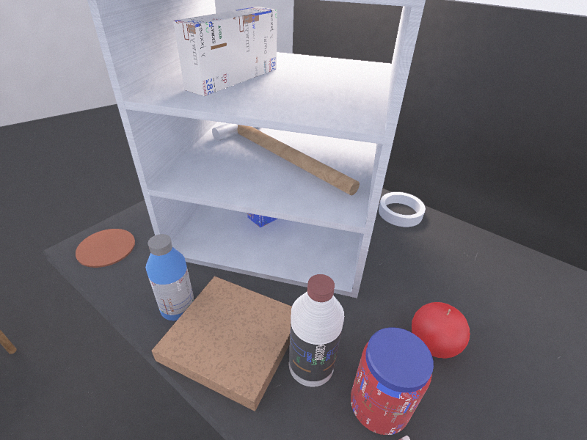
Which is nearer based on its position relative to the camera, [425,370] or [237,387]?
[425,370]

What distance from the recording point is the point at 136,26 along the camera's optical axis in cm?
46.7

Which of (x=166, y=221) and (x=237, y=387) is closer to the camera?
(x=237, y=387)

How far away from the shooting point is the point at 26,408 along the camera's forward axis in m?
1.313

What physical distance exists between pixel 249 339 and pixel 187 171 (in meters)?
0.298

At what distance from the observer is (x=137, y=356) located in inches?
58.55

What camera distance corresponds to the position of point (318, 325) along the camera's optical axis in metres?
0.398

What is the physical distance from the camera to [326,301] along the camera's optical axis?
0.394 metres

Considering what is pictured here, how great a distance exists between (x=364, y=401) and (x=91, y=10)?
55.1 cm

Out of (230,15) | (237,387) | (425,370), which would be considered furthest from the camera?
(230,15)

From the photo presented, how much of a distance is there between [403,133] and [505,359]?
1.907ft

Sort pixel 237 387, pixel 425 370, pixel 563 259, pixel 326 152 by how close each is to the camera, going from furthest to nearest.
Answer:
pixel 563 259 → pixel 326 152 → pixel 237 387 → pixel 425 370

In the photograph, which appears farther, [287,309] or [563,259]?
[563,259]

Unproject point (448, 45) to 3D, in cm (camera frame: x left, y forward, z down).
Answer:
(-33.0, 74.7, -37.2)

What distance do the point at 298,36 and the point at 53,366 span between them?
1561 mm

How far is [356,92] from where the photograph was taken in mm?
524

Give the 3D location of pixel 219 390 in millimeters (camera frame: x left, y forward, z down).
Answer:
(96, 457, 222)

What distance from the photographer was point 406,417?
402 millimetres

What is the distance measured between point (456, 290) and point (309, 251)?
0.268 m

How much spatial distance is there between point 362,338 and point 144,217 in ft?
1.650

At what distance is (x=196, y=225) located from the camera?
2.334 feet

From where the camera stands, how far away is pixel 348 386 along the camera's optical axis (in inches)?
18.77

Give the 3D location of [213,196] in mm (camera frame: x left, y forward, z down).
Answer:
(126, 550, -37)
